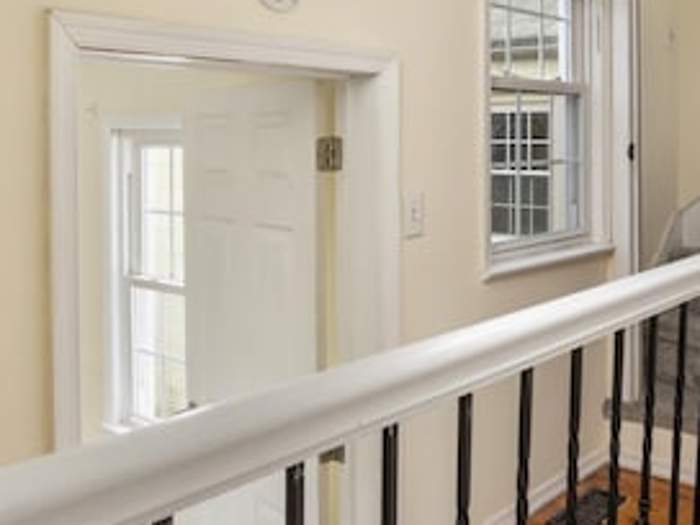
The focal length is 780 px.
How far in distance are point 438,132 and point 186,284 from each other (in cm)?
109

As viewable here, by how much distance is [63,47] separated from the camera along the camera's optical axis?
59.7 inches

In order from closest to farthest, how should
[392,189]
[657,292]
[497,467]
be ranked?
[657,292]
[392,189]
[497,467]

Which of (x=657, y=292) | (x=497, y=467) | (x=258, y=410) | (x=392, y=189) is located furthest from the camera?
(x=497, y=467)

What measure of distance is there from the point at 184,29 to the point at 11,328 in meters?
0.67

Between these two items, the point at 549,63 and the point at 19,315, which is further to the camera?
the point at 549,63

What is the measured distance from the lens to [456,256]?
2.40 metres

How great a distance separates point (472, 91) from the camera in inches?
94.6

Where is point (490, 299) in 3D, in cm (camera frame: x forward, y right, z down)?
(252, 47, 12)

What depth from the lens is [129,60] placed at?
5.64 feet

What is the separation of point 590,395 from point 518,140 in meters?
1.05

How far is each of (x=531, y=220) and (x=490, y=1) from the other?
0.92 metres

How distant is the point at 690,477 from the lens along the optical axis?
280 cm

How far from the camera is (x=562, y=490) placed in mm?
2923

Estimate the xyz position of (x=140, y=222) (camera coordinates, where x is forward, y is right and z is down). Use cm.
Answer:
(365, -90, -19)

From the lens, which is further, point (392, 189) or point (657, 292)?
point (392, 189)

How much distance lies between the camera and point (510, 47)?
9.23ft

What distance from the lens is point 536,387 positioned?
279 cm

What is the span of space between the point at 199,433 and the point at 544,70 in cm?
261

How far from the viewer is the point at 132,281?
12.1 ft

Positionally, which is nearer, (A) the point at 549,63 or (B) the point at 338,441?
(B) the point at 338,441

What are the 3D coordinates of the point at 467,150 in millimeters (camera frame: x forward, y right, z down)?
(2406, 376, -355)

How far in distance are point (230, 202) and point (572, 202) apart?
1.35 metres
